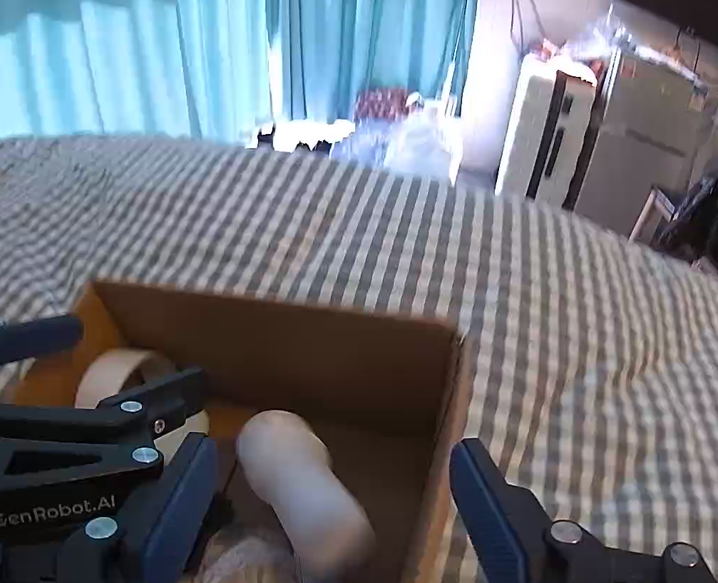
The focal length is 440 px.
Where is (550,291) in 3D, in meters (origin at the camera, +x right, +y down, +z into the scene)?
(0.165, -0.003, 0.353)

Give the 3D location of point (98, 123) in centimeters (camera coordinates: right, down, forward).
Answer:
(-72.8, -49.8, 103.2)

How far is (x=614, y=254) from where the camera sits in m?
0.410

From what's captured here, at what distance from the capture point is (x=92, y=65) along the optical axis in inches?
36.54

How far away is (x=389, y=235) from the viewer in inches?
15.25

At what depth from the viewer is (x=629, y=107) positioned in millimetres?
1275

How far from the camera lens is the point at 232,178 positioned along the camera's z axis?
0.448 m

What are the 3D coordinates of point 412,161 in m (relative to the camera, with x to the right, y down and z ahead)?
(0.185, -0.447, 1.460)

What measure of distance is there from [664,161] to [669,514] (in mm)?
1640

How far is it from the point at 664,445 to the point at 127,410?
33.0 cm

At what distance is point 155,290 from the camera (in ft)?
0.712

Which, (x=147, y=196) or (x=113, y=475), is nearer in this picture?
(x=113, y=475)

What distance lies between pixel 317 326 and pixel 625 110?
1.619m

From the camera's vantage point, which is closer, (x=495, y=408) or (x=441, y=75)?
(x=495, y=408)

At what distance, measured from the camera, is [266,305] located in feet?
0.672

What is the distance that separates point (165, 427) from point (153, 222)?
13.37 inches

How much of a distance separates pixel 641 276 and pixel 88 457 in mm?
476

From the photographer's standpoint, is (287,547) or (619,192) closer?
(287,547)

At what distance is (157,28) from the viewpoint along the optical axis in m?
1.097

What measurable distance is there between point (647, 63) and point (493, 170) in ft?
3.094

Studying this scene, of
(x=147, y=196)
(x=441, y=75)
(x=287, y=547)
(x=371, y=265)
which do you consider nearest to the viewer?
(x=287, y=547)

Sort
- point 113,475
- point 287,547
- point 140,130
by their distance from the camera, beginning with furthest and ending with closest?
point 140,130, point 287,547, point 113,475

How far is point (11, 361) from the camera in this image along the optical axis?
0.475 feet
